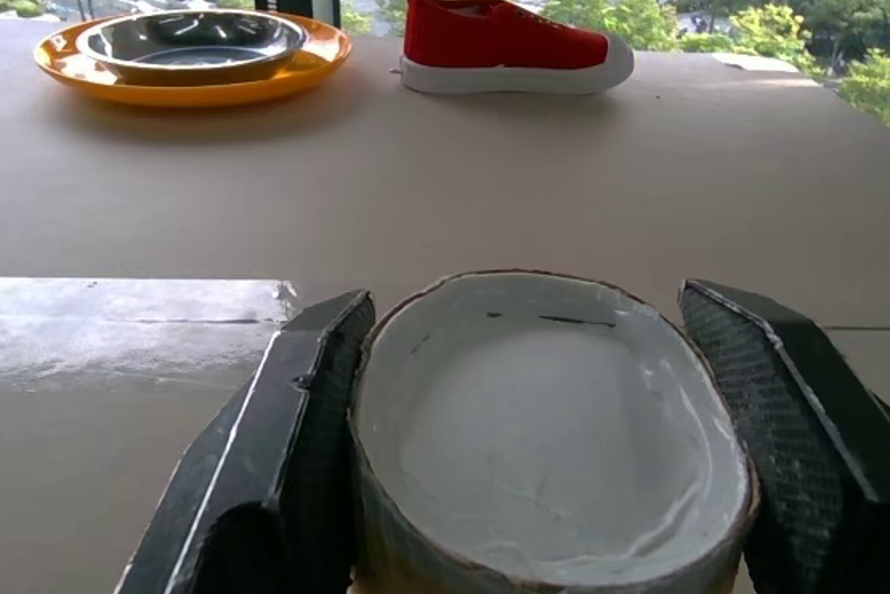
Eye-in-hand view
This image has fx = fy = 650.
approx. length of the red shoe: 16.9 cm.
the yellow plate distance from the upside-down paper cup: 36.0 cm.
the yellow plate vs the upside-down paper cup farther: The yellow plate.
